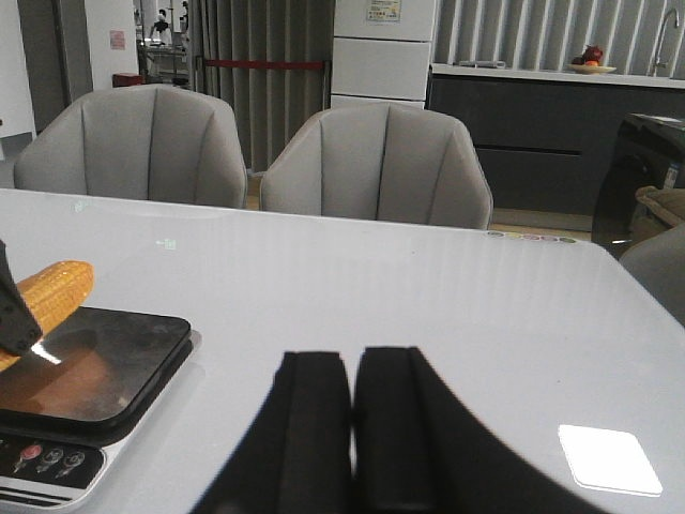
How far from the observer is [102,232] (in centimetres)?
77.2

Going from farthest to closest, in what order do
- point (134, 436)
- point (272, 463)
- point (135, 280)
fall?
point (135, 280)
point (134, 436)
point (272, 463)

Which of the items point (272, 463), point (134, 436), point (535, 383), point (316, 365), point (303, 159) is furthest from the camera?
point (303, 159)

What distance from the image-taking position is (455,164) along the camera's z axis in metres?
1.074

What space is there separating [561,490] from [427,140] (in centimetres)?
110.1

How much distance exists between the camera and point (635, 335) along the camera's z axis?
22.28 inches

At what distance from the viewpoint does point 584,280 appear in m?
0.698

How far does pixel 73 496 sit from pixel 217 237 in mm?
506

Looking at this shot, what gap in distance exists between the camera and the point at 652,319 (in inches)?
23.72

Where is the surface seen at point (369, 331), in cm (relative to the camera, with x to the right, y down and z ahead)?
(3.1, 8.9, 54.1)

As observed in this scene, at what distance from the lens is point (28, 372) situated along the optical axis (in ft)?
1.263

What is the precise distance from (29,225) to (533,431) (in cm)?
73.4

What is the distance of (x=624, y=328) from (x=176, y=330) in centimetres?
46.9

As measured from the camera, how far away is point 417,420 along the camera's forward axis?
0.304 ft

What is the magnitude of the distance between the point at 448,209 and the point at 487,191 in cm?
8.8

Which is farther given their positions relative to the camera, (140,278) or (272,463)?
(140,278)

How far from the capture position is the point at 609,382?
18.97 inches

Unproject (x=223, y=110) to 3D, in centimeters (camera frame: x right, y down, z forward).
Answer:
(-26.2, -30.1, 119.1)

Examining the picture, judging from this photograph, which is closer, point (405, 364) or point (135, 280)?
point (405, 364)

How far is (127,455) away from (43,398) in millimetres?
69

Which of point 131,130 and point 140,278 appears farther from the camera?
point 131,130

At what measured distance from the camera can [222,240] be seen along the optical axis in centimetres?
76.8

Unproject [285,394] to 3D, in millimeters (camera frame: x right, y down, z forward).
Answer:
(-10, 28, 97)
